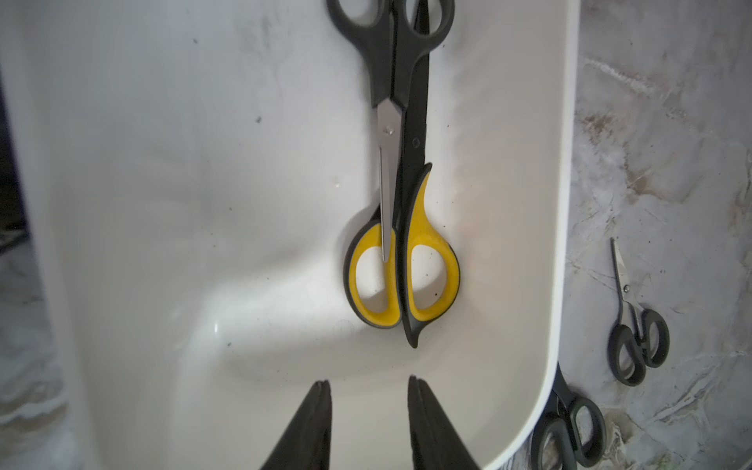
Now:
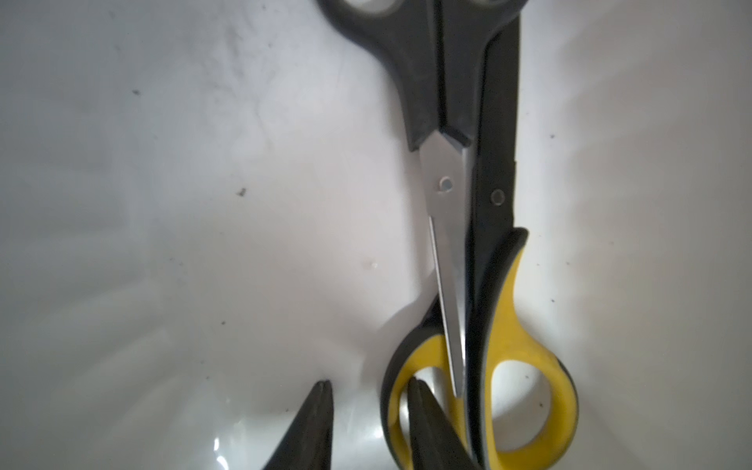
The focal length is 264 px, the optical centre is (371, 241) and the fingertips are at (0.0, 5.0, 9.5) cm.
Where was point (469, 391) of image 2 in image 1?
[398, 259]
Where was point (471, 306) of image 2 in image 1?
[400, 208]
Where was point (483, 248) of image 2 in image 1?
[407, 173]
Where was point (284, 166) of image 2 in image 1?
[288, 109]
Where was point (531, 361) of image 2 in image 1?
[433, 244]
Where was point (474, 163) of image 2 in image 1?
[404, 121]
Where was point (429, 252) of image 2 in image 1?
[377, 174]
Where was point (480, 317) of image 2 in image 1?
[405, 215]
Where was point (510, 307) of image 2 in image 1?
[421, 209]
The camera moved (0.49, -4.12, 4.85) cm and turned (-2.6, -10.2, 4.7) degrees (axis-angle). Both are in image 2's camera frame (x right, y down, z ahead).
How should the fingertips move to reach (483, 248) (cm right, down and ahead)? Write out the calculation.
Match in image 1: (407, 173)
Lens distortion: small, but non-square pixels can throw off triangulation
Depth ≈ 8.1 cm
Right of the camera = (x − centre x) × depth ÷ focal length = (483 − 371) × 8.1 ÷ 264 = 3.4 cm
Down from the camera = (y − centre y) × depth ÷ focal length = (248 − 241) × 8.1 ÷ 264 = 0.2 cm
Offset = (right, down, depth) − fingertips = (3.4, 0.2, 8.1) − (0.0, 5.0, 9.5) = (3.4, -4.8, -1.4) cm
Between the fingers? no
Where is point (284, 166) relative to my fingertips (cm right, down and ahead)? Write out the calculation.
Match in image 1: (288, 109)
Lens distortion: small, but non-square pixels can throw off triangulation
Depth ≈ 8.1 cm
Right of the camera ≈ -2.7 cm
Down from the camera ≈ -2.1 cm
Offset = (right, down, depth) − fingertips = (-2.7, -2.1, 8.1) − (0.0, 5.0, 9.5) = (-2.7, -7.1, -1.4) cm
Between the fingers? no
